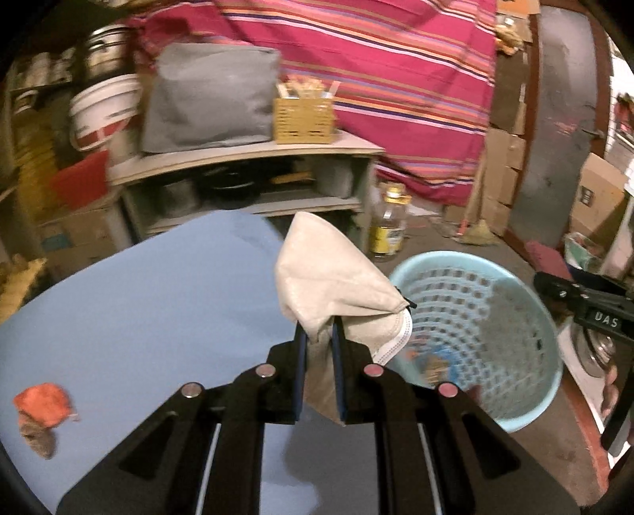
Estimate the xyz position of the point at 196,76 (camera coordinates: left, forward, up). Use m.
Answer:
(0.338, 0.476, 0.515)

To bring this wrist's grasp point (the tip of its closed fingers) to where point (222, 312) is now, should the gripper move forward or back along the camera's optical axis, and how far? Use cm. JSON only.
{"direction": "forward", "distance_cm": 11.6}

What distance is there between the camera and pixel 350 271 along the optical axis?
12.8cm

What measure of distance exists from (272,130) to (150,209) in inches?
18.51

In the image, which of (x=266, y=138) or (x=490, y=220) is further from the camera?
(x=490, y=220)

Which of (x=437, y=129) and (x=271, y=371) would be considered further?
(x=437, y=129)

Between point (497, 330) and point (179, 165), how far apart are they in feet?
2.515

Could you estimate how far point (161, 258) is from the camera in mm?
313

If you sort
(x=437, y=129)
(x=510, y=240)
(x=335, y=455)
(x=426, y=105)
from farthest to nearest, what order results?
(x=510, y=240)
(x=437, y=129)
(x=426, y=105)
(x=335, y=455)

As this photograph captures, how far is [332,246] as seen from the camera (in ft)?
0.436

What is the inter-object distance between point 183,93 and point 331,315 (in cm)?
74.7

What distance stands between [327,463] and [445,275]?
0.295m

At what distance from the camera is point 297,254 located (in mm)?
128

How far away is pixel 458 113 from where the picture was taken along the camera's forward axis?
37.99 inches

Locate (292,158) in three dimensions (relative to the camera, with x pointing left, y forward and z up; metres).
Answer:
(0.090, 0.821, 0.366)

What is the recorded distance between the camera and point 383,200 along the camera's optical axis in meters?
1.033

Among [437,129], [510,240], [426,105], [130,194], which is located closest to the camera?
[130,194]

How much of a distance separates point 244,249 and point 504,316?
1.345ft

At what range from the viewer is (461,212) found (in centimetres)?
139.9

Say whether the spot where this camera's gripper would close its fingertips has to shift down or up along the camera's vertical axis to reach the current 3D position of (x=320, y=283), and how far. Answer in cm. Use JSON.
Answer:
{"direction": "up", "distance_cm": 2.3}

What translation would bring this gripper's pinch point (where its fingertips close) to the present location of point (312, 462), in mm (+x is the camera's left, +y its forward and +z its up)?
(3, 4, -115)

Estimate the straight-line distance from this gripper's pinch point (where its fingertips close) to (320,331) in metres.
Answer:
0.017

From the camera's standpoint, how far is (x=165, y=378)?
17.9 cm

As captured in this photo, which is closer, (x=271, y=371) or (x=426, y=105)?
(x=271, y=371)

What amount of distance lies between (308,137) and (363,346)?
2.094 ft

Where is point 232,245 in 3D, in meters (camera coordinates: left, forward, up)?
(0.123, 0.341, 0.022)

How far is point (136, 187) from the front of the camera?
56.4 centimetres
